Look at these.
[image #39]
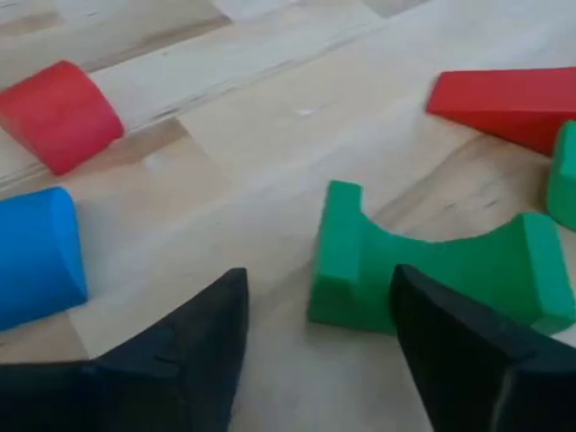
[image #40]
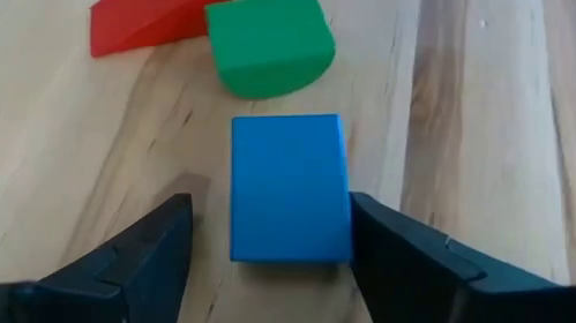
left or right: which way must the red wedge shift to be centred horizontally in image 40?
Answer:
right
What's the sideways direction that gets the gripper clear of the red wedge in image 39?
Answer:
left
